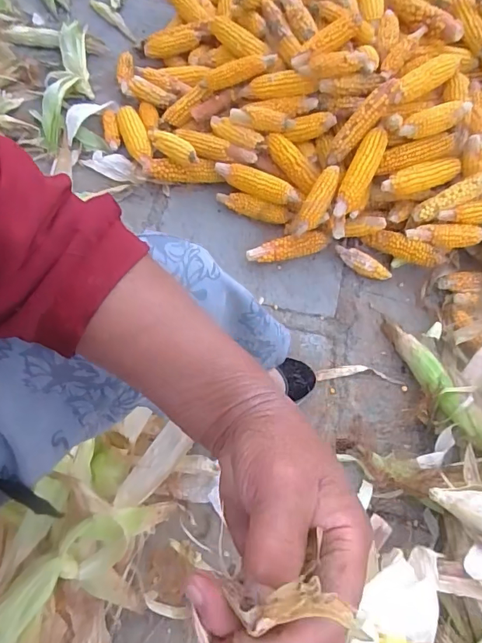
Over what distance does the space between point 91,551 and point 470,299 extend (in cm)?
74.7

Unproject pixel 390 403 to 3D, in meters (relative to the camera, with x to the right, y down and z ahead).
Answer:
(0.257, 0.141, 0.800)

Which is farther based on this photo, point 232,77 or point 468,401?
point 232,77

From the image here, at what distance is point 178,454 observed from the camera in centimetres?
60.8

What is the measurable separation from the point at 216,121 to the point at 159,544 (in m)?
0.776

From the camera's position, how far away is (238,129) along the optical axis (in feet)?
3.003

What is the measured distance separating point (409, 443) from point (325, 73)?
2.245 feet

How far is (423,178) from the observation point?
85.9cm

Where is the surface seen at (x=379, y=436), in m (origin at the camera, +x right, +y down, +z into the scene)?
(0.231, 0.191, 0.773)

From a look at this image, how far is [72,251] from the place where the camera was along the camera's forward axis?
0.890 feet

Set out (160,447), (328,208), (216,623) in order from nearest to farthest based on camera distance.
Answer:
(216,623) < (160,447) < (328,208)

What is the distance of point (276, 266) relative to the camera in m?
0.895

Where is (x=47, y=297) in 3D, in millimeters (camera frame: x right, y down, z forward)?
(-114, -14, 274)

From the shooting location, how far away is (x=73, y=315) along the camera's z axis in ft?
0.911

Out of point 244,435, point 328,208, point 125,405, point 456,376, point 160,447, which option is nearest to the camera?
point 244,435

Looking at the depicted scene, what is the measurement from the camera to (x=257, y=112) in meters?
0.894

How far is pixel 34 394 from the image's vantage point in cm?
36.6

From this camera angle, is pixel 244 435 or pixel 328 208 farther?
pixel 328 208

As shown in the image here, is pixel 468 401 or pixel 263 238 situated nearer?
pixel 468 401

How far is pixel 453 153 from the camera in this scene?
0.885 meters

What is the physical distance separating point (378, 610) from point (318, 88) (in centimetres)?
88.1

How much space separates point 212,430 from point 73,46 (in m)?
1.028

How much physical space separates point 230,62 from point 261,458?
0.931 meters
